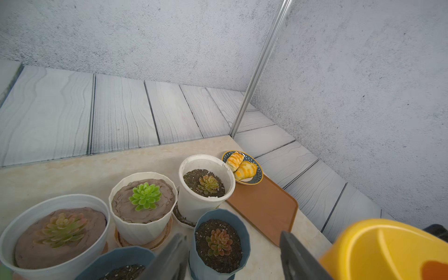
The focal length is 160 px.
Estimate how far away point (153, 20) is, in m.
0.437
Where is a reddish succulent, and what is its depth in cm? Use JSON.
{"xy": [220, 241], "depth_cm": 36.2}
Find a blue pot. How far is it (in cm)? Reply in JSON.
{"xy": [133, 255], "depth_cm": 28.8}
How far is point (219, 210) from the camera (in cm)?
40.6
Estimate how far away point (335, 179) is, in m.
0.643
